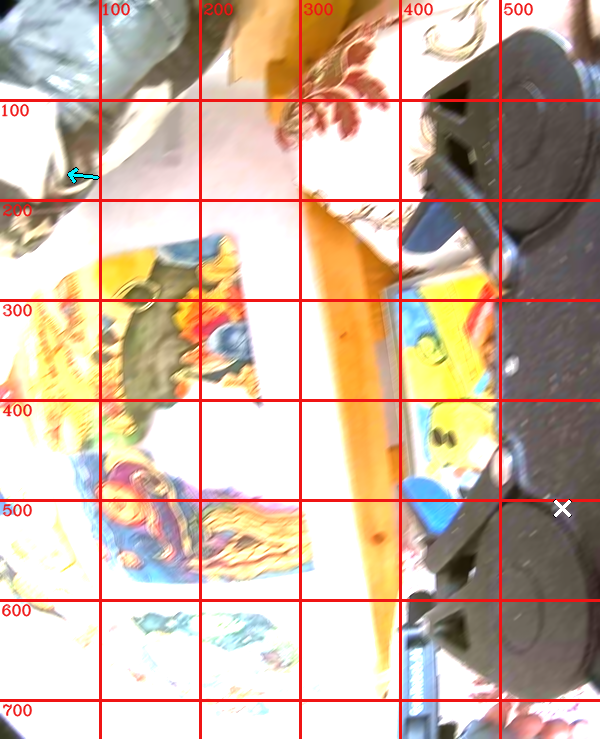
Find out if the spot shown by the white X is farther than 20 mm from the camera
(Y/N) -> Y.
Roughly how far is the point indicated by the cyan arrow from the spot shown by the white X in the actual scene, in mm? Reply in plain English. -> 385 mm
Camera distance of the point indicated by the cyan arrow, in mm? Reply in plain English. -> The camera is 225 mm from the point indicated by the cyan arrow.
